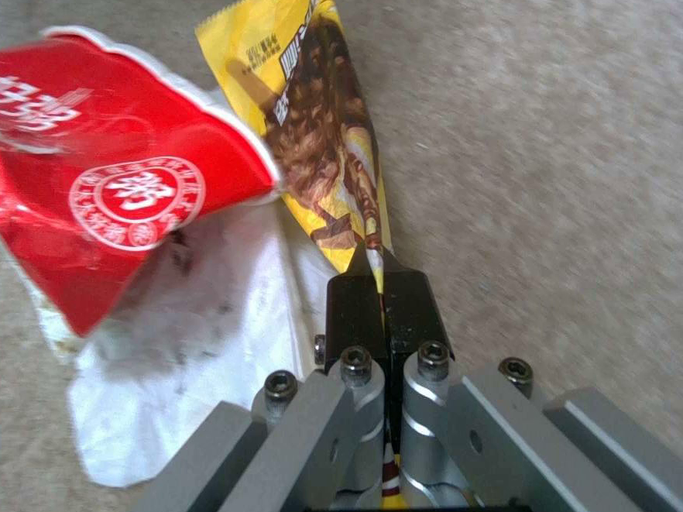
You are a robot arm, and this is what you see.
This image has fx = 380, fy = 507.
distance camera to the surface at [602, 316] = 15.2 cm
distant one of the surface at [590, 194], the surface at [430, 472] = the surface at [590, 194]
d(the surface at [610, 279], the surface at [430, 472]) = 11.1 cm
dist the surface at [602, 316] to the surface at [96, 470] = 20.0 cm
Euclidean the surface at [284, 94]–the surface at [275, 203] = 3.4 cm
the surface at [284, 94] distance from lens = 15.6 cm
the surface at [96, 470] z-depth = 13.6 cm
the surface at [275, 203] depth (from camera) = 15.7 cm
